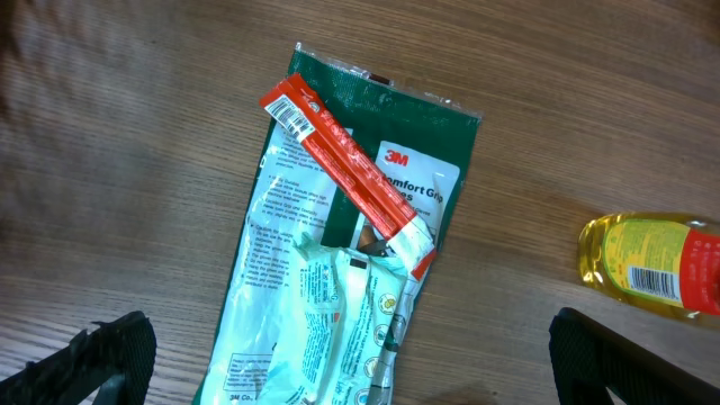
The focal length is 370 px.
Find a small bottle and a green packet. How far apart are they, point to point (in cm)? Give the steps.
Small bottle: pixel (648, 252), depth ≈ 21.3 cm
Green packet: pixel (413, 131), depth ≈ 25.7 cm
Offset across the image ≈ 15.5 cm
Depth offset = 25.7 − 21.3 = 4.4 cm
Straight-line distance = √(offset across the image² + depth offset²) = √(15.5² + 4.4²) = 16.1 cm
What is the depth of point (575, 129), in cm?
28.1
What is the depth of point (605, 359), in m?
0.071
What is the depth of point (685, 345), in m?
0.289
